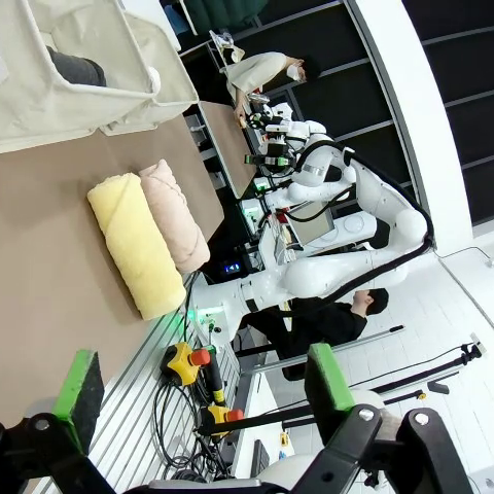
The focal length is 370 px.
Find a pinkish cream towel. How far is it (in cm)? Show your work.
Position in the image: (176, 215)
Opposite edges: (150, 165), (197, 268)
Apparent size = sqrt((197 - 150)**2 + (268 - 165)**2) = 113 px
Actual size ~ 21.2 cm
Depth = focal length * actual size / apparent size = 370 * 21.2 / 113 = 69.4 cm
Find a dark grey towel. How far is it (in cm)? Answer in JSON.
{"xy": [77, 70], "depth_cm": 45.3}
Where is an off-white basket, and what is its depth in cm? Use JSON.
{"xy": [5, 103], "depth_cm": 32.3}
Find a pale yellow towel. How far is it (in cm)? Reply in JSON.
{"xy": [136, 242], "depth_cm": 51.9}
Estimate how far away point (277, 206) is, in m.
2.04
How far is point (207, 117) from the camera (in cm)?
190.9
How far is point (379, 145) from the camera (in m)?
3.93
